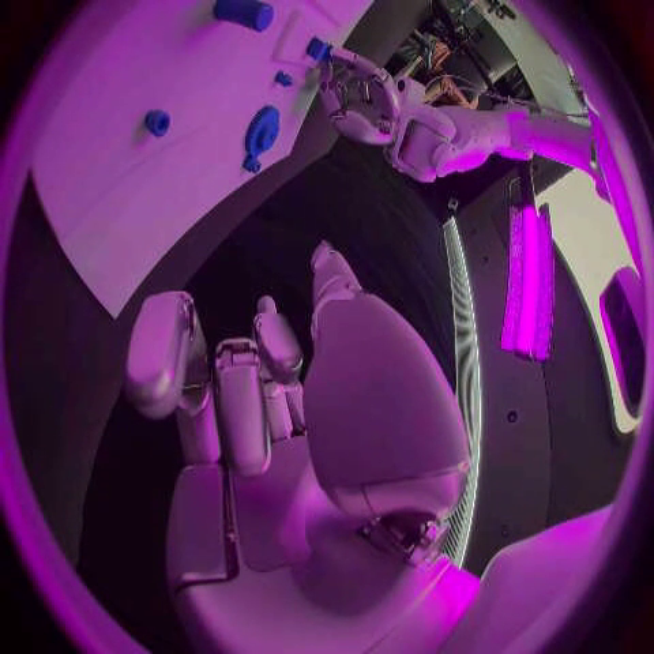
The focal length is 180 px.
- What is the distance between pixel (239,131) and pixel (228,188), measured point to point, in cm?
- About 7.8 centimetres.
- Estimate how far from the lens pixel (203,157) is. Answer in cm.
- About 13.7 centimetres.
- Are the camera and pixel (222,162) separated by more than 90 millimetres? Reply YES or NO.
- YES.
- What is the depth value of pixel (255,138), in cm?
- About 18.2 centimetres.
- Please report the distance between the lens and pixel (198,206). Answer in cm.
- About 18.1 centimetres.
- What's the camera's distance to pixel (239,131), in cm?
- About 15.7 centimetres.
